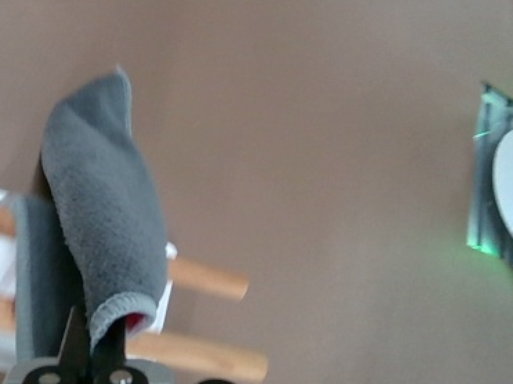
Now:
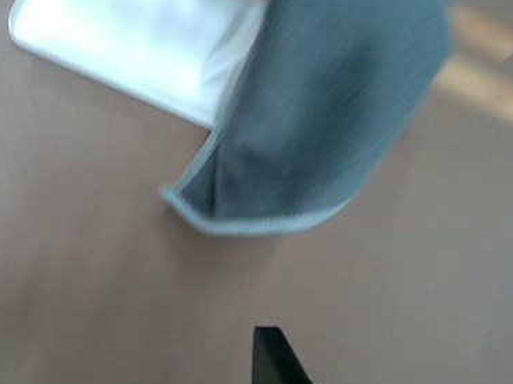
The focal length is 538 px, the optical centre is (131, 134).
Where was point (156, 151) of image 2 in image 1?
out of view
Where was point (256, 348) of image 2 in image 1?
on the gripper
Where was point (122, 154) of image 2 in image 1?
out of view
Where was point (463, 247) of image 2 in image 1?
out of view
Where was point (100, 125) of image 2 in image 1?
out of view
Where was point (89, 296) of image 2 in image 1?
out of view
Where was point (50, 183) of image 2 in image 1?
out of view
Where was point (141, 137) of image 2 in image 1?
out of view
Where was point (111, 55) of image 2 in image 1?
out of view
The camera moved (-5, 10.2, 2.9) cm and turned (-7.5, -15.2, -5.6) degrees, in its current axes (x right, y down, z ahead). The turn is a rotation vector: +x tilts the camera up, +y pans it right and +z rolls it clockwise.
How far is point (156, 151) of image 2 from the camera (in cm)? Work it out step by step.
Match in image 1: out of view, so can't triangulate
Estimated depth ≈ 32.6 cm
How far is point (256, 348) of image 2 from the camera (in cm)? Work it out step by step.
Match in image 1: it moves with the camera, so can't triangulate
Estimated depth ≈ 14.1 cm
